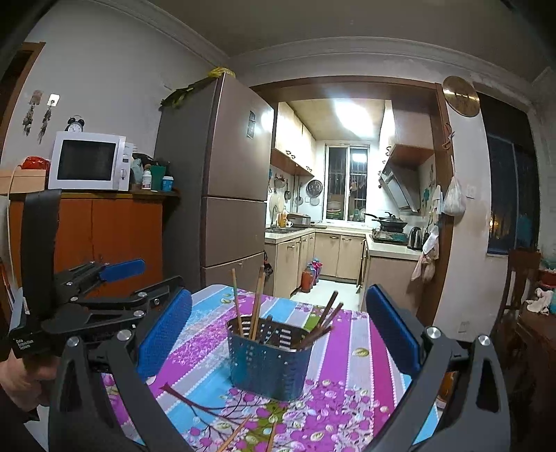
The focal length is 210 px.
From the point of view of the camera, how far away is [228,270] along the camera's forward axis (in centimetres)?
114.2

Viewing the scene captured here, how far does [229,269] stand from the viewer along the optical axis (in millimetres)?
1148

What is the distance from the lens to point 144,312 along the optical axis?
4.29 inches

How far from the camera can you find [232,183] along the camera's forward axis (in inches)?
43.32

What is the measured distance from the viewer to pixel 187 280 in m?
1.06

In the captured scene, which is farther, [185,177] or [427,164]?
[427,164]

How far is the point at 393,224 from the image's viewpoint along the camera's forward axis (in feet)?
6.65

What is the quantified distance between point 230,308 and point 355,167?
11.245 feet

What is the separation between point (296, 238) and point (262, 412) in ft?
7.00

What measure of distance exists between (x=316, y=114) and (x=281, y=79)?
1151 mm

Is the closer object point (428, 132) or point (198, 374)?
point (198, 374)

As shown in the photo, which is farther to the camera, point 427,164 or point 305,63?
point 427,164

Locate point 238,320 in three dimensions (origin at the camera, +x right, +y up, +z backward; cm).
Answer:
(-7.3, -15.9, -35.1)

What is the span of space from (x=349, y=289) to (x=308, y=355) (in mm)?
2794

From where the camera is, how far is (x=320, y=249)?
10.496 feet

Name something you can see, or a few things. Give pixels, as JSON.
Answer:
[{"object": "microwave", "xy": [88, 161]}]

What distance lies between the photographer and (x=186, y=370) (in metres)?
0.35

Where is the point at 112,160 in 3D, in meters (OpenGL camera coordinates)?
(-0.696, 0.292, -0.649)
